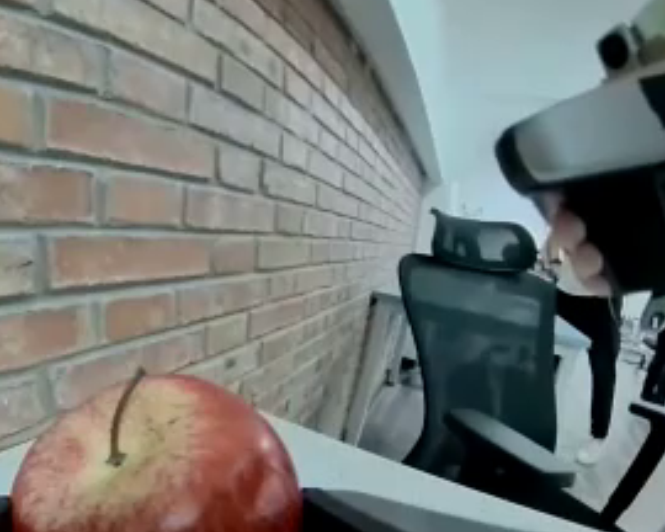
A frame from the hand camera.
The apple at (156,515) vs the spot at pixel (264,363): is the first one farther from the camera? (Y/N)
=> N
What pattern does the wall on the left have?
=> Rows of bricks with pale mortar lines
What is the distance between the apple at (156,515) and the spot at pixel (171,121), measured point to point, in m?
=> About 0.395 m
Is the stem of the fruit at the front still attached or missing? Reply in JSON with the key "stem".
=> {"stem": "attached"}
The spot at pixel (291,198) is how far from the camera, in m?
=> About 0.681 m
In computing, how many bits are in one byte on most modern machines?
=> Eight bits
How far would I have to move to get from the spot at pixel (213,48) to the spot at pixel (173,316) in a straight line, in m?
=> About 0.334 m
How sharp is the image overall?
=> Rather soft and slightly blurry
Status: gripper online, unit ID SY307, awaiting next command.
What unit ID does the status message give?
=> The unit ID is SY307.
